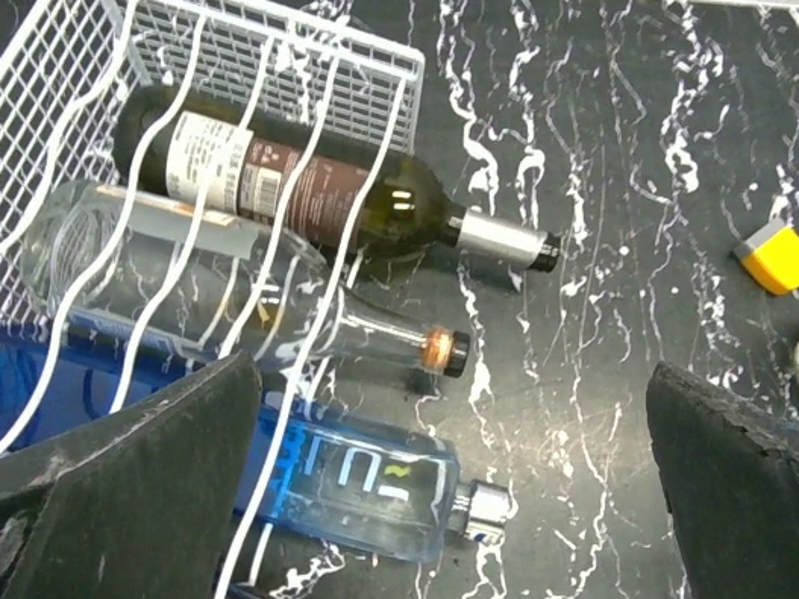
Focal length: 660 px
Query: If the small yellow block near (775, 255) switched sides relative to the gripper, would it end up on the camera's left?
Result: yes
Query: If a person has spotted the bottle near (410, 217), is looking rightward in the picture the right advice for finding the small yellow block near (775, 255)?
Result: yes
